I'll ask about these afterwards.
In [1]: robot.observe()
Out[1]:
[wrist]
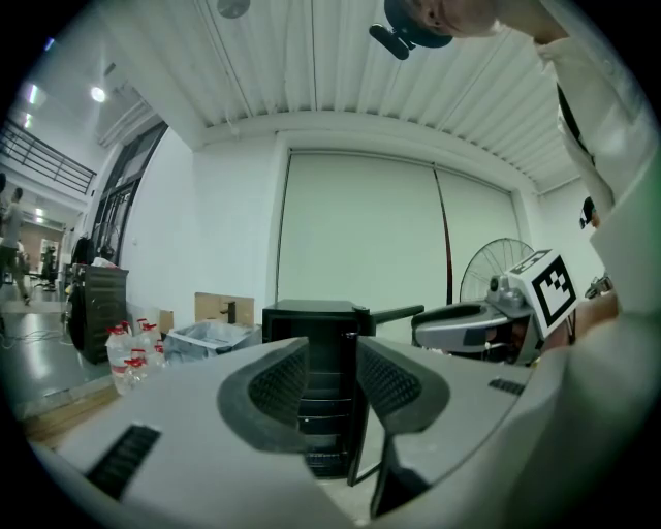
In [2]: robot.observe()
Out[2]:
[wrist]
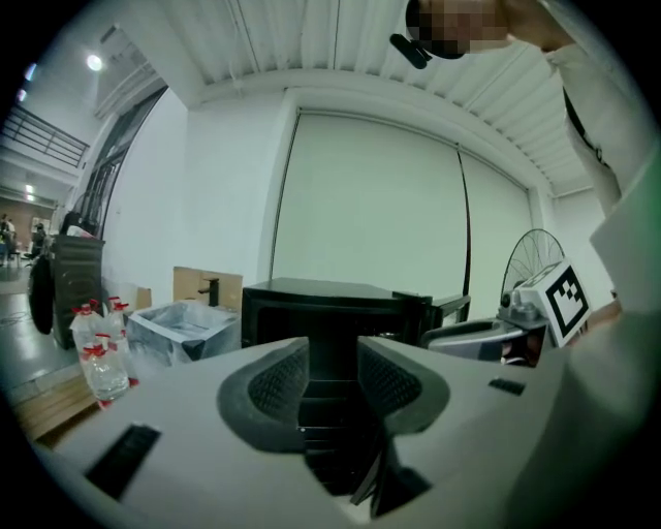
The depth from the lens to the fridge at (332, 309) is 0.3m.
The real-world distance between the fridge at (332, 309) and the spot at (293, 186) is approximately 1.1m.
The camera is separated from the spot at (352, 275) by 1.1m.
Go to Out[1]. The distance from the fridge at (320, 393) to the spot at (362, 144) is 2.2m.
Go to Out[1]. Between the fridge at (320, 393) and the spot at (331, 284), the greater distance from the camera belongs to the spot at (331, 284).
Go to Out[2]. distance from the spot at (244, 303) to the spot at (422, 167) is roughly 1.7m
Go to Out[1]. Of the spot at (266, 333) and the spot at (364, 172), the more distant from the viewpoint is the spot at (364, 172).
